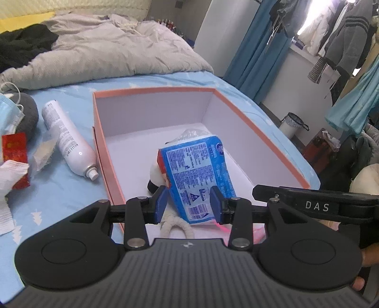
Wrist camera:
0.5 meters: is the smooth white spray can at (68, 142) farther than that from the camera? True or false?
false

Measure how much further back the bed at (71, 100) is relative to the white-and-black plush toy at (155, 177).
approx. 0.126 meters

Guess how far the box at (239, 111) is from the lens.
approx. 0.400 meters

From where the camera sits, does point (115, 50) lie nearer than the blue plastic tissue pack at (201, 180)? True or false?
false

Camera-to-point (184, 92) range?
approx. 0.410 meters

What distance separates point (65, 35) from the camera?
approx. 0.569 meters

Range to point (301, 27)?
approx. 0.908 meters

